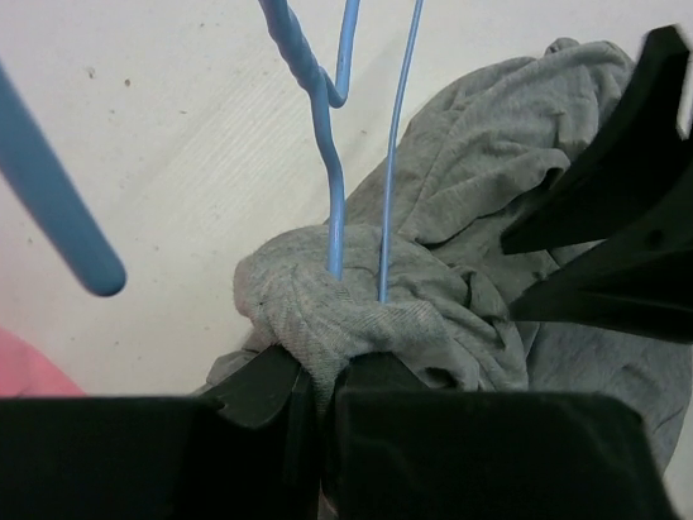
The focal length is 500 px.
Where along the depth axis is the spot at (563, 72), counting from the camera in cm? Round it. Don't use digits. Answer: thirty-one centimetres
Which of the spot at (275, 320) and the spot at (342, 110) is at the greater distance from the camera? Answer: the spot at (342, 110)
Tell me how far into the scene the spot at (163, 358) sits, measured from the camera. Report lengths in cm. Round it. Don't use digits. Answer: thirty-one centimetres
